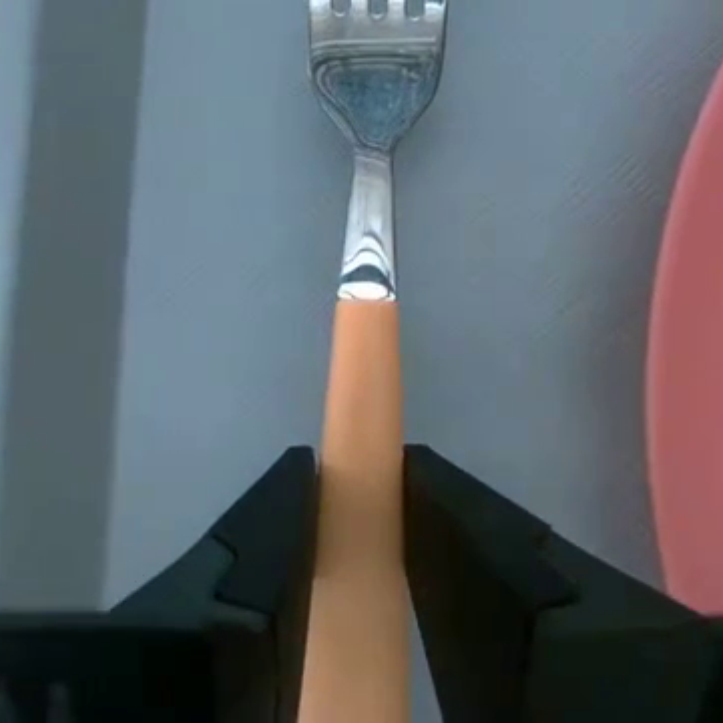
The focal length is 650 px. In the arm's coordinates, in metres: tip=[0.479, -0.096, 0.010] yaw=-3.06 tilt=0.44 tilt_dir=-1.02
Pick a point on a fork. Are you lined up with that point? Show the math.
Fork: pixel (376, 41)
Where the gripper would land: (363, 473)
Offset right in the picture ≈ 0.003 m
Offset up in the picture ≈ 0.073 m
Picture right, in the arm's axes = (cos(yaw), sin(yaw)) = (cos(-3.06), sin(-3.06)) = (-0.997, -0.082)
Picture up, in the arm's axes = (-sin(yaw), cos(yaw)) = (0.082, -0.997)
Move = offset right × picture right + offset up × picture up = 0.003 × (-0.997, -0.082) + 0.073 × (0.082, -0.997) = (0.003, -0.073) m
Target = tip + move = (0.479, -0.096) + (0.003, -0.073) = (0.482, -0.169) m
Distance to move = √(0.003² + (-0.073)²) = 0.073 m
Lined up (within 0.02 m)? 0.073 ≥ 0.02, so no
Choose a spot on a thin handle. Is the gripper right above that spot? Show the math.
Thin handle: pixel (358, 621)
Where the gripper would land: (363, 473)
Offset right in the picture ≈ 0.001 m
Offset up in the picture ≈ -0.019 m
Picture right, in the arm's axes = (cos(yaw), sin(yaw)) = (cos(-3.06), sin(-3.06)) = (-0.997, -0.082)
Picture up, in the arm's axes = (-sin(yaw), cos(yaw)) = (0.082, -0.997)
Move = offset right × picture right + offset up × picture up = 0.001 × (-0.997, -0.082) + (-0.019) × (0.082, -0.997) = (-0.003, 0.019) m
Target = tip + move = (0.479, -0.096) + (-0.003, 0.019) = (0.476, -0.077) m
Distance to move = √((-0.003)² + 0.019²) = 0.019 m
Lined up (within 0.02 m)? 0.019 < 0.02, so yes
